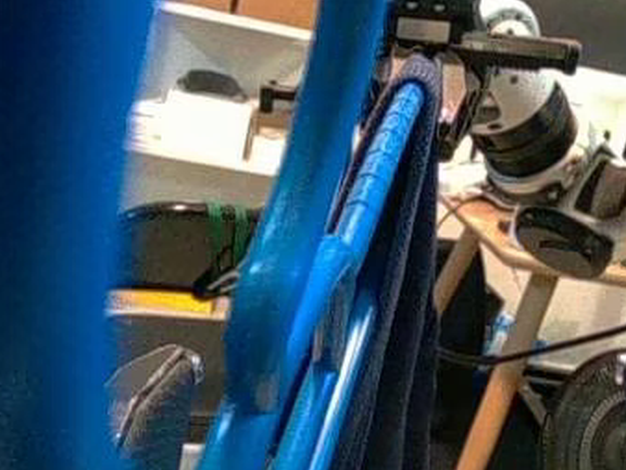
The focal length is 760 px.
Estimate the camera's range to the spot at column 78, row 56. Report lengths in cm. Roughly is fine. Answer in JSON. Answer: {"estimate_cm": 6}
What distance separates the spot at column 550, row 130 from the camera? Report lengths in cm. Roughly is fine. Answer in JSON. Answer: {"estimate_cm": 39}
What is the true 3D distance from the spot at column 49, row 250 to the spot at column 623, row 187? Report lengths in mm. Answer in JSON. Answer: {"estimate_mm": 418}
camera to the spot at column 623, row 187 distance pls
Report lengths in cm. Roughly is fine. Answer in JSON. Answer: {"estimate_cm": 41}
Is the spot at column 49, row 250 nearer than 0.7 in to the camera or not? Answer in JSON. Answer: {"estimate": false}
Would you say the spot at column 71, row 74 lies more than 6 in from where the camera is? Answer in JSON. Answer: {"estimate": false}
